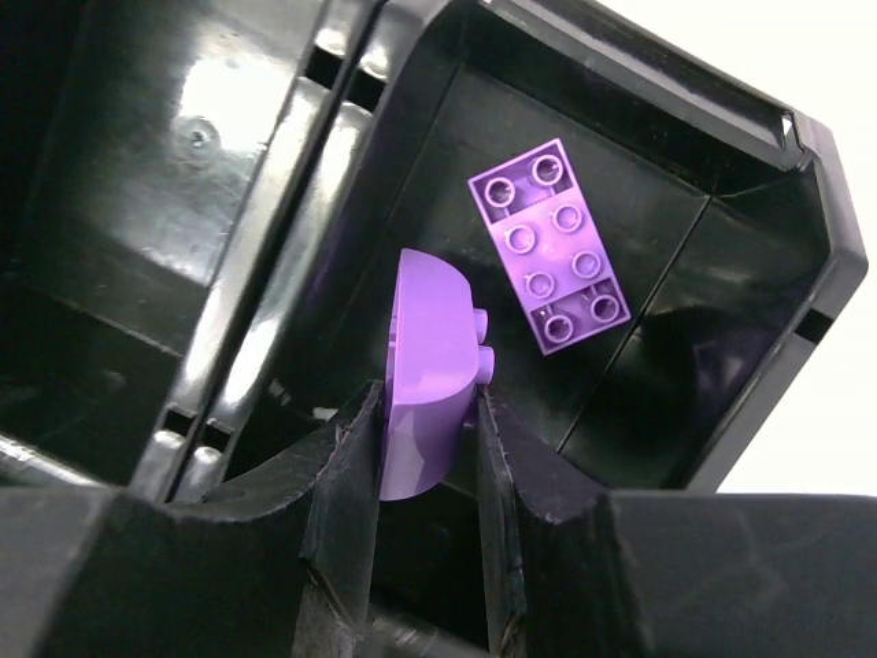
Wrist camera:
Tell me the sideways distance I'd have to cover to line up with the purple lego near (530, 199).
3.1 centimeters right or so.
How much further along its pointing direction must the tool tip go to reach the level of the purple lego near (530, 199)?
Still 6.0 centimeters.
